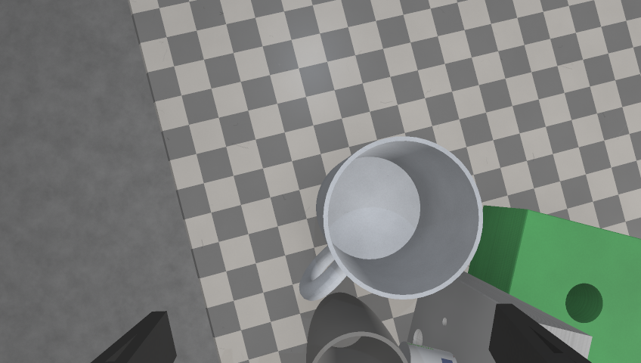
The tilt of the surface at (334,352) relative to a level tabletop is 79 deg.
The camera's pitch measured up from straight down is 4 deg.
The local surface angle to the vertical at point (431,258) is 0 deg.
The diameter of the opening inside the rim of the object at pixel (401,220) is 7 cm.
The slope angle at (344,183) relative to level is 0 deg.
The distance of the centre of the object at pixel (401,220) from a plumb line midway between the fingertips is 5 cm.
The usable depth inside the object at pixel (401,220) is 8 cm.
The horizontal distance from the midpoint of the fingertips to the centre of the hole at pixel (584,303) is 16 cm.
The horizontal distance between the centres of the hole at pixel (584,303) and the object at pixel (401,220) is 13 cm.
